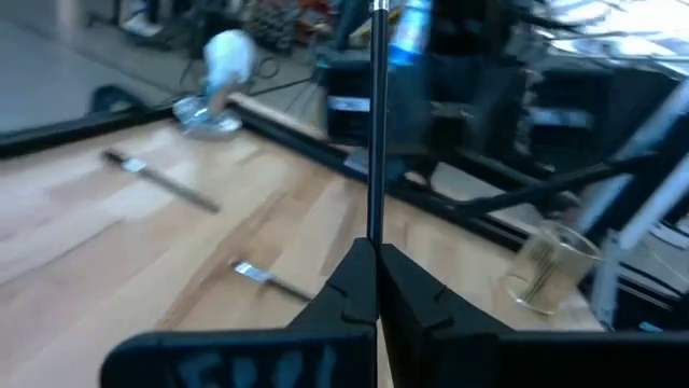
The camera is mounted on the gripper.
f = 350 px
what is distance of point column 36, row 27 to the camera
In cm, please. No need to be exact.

About 295 cm.

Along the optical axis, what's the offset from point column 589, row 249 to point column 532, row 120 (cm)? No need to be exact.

About -23 cm.

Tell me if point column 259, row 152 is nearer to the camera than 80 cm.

Yes.

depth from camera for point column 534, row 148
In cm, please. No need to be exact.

About 23 cm.

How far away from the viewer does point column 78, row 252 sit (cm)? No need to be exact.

About 28 cm.

